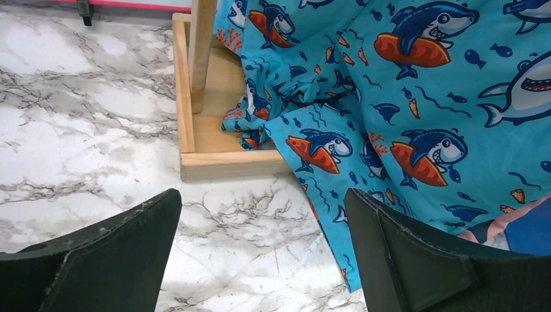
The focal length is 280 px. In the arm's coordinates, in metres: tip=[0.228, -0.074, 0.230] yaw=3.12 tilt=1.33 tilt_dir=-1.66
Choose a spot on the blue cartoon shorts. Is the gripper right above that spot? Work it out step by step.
Blue cartoon shorts: pixel (396, 97)
Spot straight below the gripper: (216, 251)
Error right in the image ≈ 0.155 m
Error up in the image ≈ 0.139 m
Image right, in the arm's axes = (cos(yaw), sin(yaw)) = (cos(3.12), sin(3.12)) = (-1.000, 0.022)
Image up, in the arm's axes = (-sin(yaw), cos(yaw)) = (-0.022, -1.000)
Move = error right * image right + error up * image up = 0.155 * (-1.000, 0.022) + 0.139 * (-0.022, -1.000) = (-0.158, -0.136) m
Target = tip + move = (0.228, -0.074) + (-0.158, -0.136) = (0.070, -0.210) m
Distance to move = sqrt((-0.158)^2 + (-0.136)^2) = 0.208 m
Lined up (within 0.02 m)? 0.208 >= 0.02, so no
